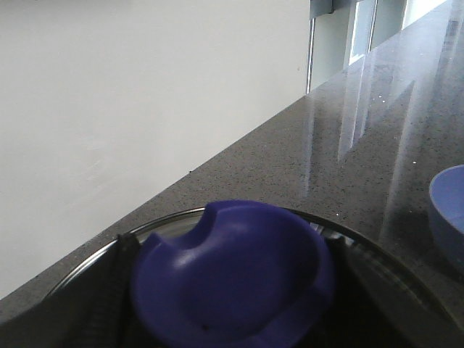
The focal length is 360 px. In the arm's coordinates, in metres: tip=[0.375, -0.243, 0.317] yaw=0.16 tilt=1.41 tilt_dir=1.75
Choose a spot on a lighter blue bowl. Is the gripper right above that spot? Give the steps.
Lighter blue bowl: pixel (446, 185)
Going straight down, the gripper lands at: (231, 262)
Error right in the image ≈ 0.203 m
Error up in the image ≈ 0.209 m
Image right, in the arm's axes = (cos(yaw), sin(yaw)) = (cos(0.16), sin(0.16)) = (0.987, 0.159)
Image up, in the arm's axes = (-sin(yaw), cos(yaw)) = (-0.159, 0.987)
Move = error right × image right + error up × image up = 0.203 × (0.987, 0.159) + 0.209 × (-0.159, 0.987) = (0.167, 0.239) m
New position = tip + move = (0.375, -0.243) + (0.167, 0.239) = (0.542, -0.004) m
Length of the move = √(0.167² + 0.239²) = 0.292 m
Lined up (within 0.02 m)? 0.292 ≥ 0.02, so no
